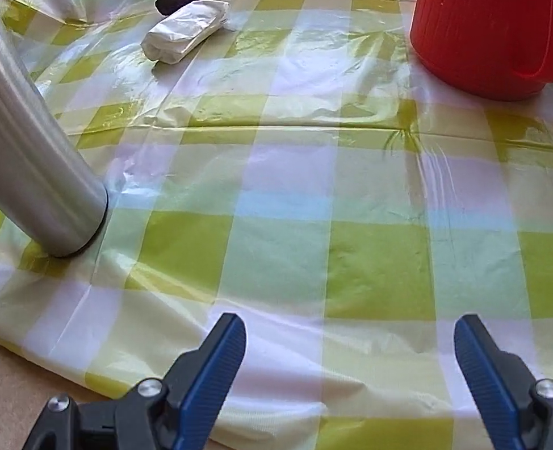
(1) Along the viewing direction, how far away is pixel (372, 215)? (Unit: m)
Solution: around 0.191 m
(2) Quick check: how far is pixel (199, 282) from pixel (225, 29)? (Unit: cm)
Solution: around 27.9 cm
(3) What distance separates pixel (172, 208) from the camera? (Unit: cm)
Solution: around 21.2 cm
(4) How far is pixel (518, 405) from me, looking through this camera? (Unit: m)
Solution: around 0.057 m
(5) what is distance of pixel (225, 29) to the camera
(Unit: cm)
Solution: around 33.1 cm
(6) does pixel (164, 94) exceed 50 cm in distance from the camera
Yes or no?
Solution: no
